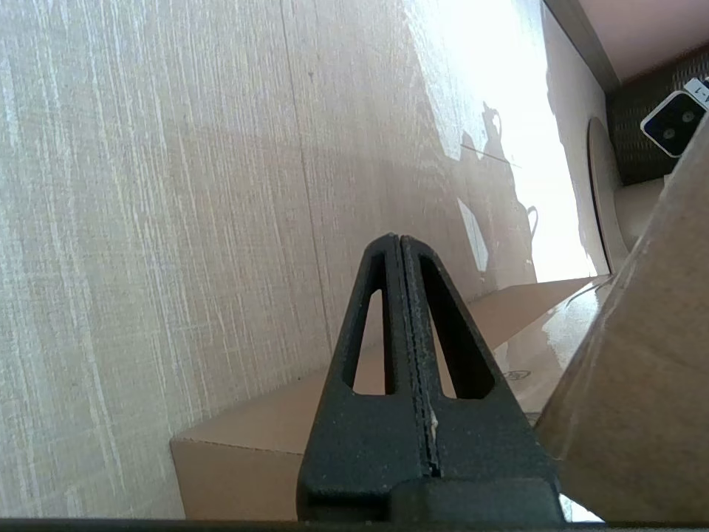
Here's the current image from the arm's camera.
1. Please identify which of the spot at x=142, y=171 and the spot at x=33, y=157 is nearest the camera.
the spot at x=33, y=157
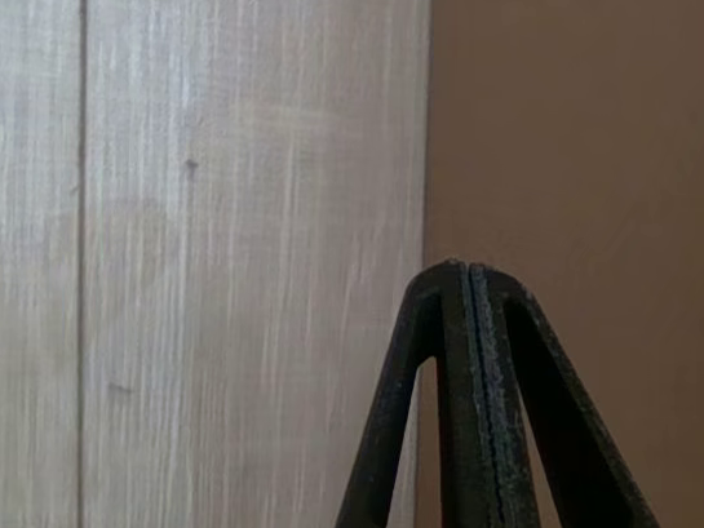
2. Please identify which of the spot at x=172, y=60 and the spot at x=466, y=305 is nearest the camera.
the spot at x=466, y=305
